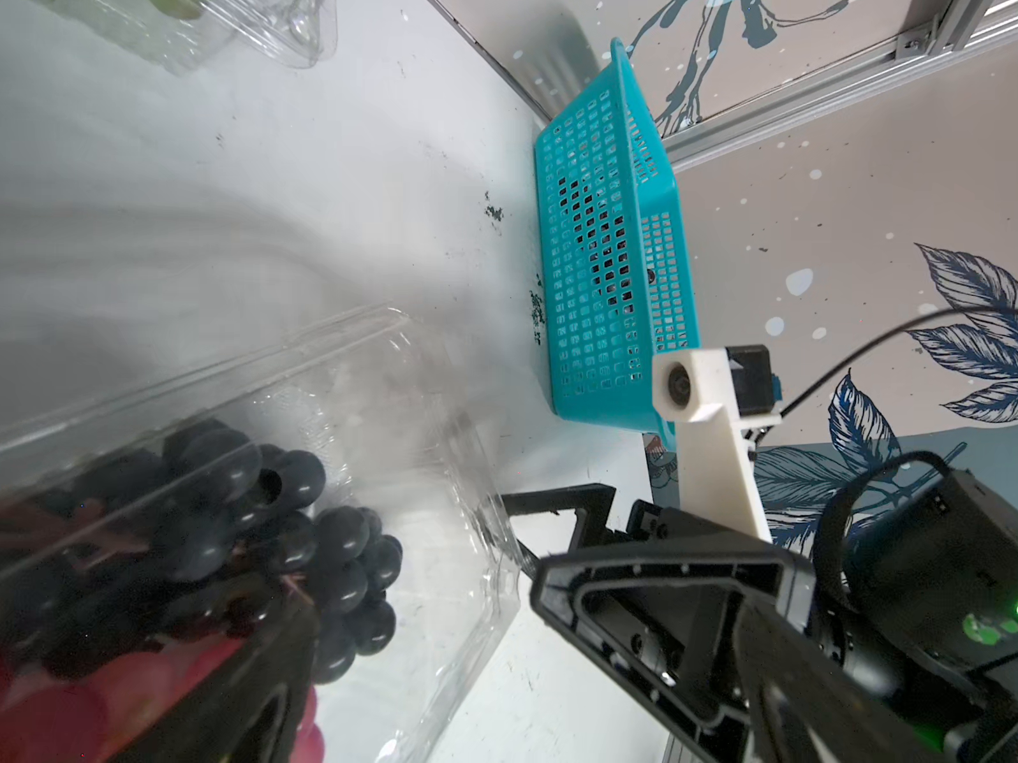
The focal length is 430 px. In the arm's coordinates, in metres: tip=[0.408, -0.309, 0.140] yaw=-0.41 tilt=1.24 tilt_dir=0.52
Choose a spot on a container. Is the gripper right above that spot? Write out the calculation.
Container: pixel (175, 31)
Going straight down, the gripper lands at: (225, 597)
Gap right in the picture: about -0.068 m
Gap up in the picture: about 0.187 m
Picture right, in the arm's axes = (cos(yaw), sin(yaw)) = (cos(-0.41), sin(-0.41)) = (0.917, -0.399)
Picture up, in the arm's axes = (-sin(yaw), cos(yaw)) = (0.399, 0.917)
Move = gap right * picture right + gap up * picture up = -0.068 * (0.917, -0.399) + 0.187 * (0.399, 0.917) = (0.012, 0.199) m
Target = tip + move = (0.408, -0.309) + (0.012, 0.199) = (0.420, -0.110) m
Distance to move = sqrt(0.012^2 + 0.199^2) = 0.199 m
Lined up (within 0.02 m)? 0.199 >= 0.02, so no
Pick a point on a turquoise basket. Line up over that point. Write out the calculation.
Turquoise basket: pixel (621, 305)
Going straight down, the gripper lands at: (225, 597)
Gap right in the picture: about 0.209 m
Gap up in the picture: about 0.191 m
Picture right, in the arm's axes = (cos(yaw), sin(yaw)) = (cos(-0.41), sin(-0.41)) = (0.917, -0.399)
Picture up, in the arm's axes = (-sin(yaw), cos(yaw)) = (0.399, 0.917)
Move = gap right * picture right + gap up * picture up = 0.209 * (0.917, -0.399) + 0.191 * (0.399, 0.917) = (0.268, 0.092) m
Target = tip + move = (0.408, -0.309) + (0.268, 0.092) = (0.676, -0.217) m
Distance to move = sqrt(0.268^2 + 0.092^2) = 0.283 m
Lined up before moving (within 0.02 m)? 0.283 >= 0.02, so no
